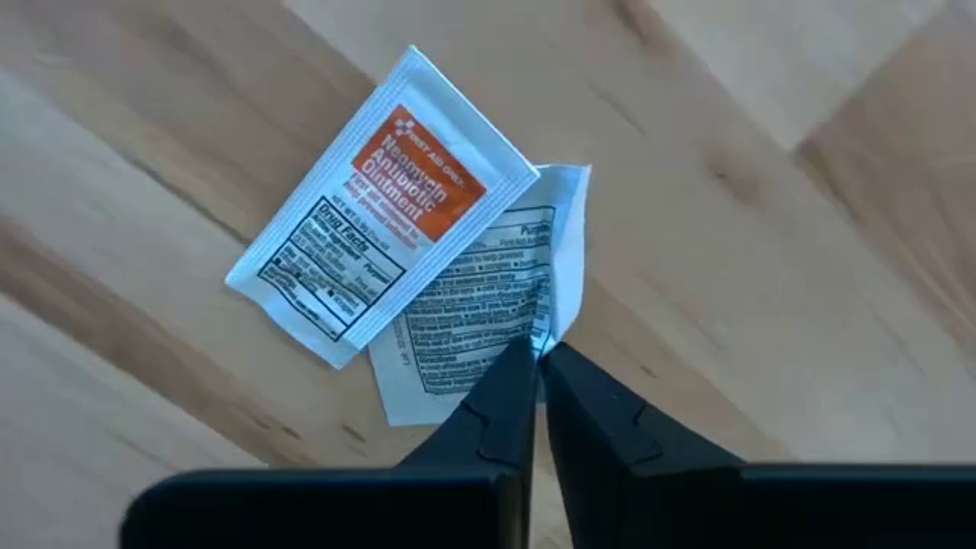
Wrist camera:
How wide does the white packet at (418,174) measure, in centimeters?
Around 3.5 centimeters, I'd say.
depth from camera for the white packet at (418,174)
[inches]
Its depth is about 4.1 inches.
